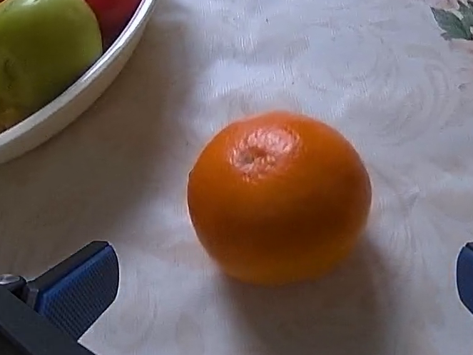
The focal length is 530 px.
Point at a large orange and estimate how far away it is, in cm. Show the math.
Location: (277, 188)
Opposite edges: (190, 216), (369, 178)
Apparent size = √((369 - 190)² + (216 - 178)²) = 183 px
Real size ≈ 5.7 cm
Distance from the camera = focal length · real size / apparent size = 530 · 5.7 / 183 = 16.5 cm
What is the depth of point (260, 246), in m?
0.154
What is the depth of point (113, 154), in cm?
20.9
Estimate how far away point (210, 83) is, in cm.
22.8
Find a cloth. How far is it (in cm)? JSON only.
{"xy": [420, 8], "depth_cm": 24.9}
